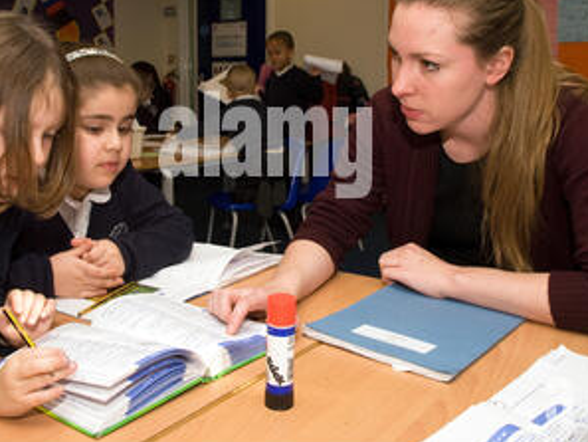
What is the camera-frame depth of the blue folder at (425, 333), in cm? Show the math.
Edges: (303, 330), (521, 320)
Physical span parallel to the image plane ~ 32.0 cm
Apparent span = sqrt((521 - 303)**2 + (330 - 320)**2) = 218 px
Focal length ~ 630 px
Distance from the camera = focal length * physical span / apparent span = 630 * 32.0 / 218 = 92.5 cm
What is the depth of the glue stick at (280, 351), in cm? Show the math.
Edges: (282, 292), (280, 410)
Physical span parallel to the image plane ~ 13.5 cm
Apparent span = sqrt((282 - 280)**2 + (410 - 292)**2) = 118 px
Distance from the camera = focal length * physical span / apparent span = 630 * 13.5 / 118 = 72.1 cm
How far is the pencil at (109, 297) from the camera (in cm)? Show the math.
Edges: (78, 313), (138, 284)
Physical span parallel to the image plane ~ 12.0 cm
Apparent span = sqrt((138 - 78)**2 + (313 - 284)**2) = 67 px
Distance from the camera = focal length * physical span / apparent span = 630 * 12.0 / 67 = 112.8 cm
